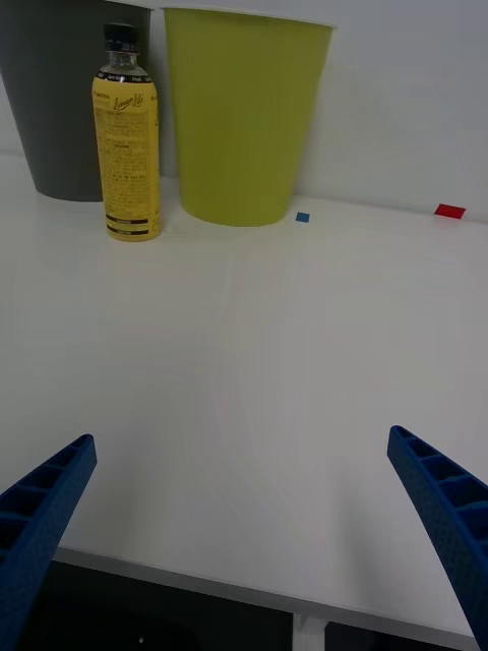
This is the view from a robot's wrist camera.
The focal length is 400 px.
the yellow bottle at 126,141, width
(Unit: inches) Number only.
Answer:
2.5
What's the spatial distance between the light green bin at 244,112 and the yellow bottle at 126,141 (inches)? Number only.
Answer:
5.4
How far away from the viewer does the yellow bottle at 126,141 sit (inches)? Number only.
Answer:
15.8
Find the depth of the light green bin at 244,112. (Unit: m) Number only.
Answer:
0.444
